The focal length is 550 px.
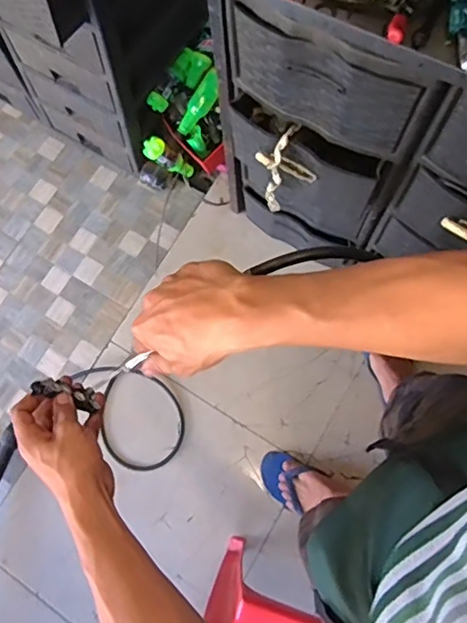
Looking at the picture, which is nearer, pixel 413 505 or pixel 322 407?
pixel 413 505

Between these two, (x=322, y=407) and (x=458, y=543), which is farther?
(x=322, y=407)

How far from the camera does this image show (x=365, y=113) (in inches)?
32.89

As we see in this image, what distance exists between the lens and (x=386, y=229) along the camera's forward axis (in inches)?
46.58

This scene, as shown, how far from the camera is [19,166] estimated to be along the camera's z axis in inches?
63.29

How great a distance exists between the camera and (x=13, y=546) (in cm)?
137.2

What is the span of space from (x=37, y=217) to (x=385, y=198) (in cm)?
99.9

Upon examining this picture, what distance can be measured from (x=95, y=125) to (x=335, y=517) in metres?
1.20

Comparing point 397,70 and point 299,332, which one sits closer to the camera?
point 299,332

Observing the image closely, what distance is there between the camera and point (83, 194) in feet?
5.17

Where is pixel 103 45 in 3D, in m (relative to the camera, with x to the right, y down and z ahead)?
(-0.263, -0.537, 1.066)

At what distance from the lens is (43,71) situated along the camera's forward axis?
51.66 inches

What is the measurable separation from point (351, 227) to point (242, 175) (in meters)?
0.29

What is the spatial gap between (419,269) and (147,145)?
113.9 cm

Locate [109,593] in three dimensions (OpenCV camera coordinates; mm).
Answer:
(-101, 226, 458)

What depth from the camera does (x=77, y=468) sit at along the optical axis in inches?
20.85

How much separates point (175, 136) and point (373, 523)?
1.16 metres

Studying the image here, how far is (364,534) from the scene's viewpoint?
0.54 m

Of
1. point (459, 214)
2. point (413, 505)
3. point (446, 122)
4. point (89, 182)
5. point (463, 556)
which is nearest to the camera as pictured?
point (463, 556)

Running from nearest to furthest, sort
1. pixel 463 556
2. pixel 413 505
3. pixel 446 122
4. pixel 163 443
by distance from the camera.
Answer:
pixel 463 556 < pixel 413 505 < pixel 446 122 < pixel 163 443

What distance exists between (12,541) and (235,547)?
55.2 cm

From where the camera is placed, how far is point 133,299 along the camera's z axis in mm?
1498

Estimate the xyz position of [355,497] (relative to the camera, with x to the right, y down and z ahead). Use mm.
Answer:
(127, 194, 607)
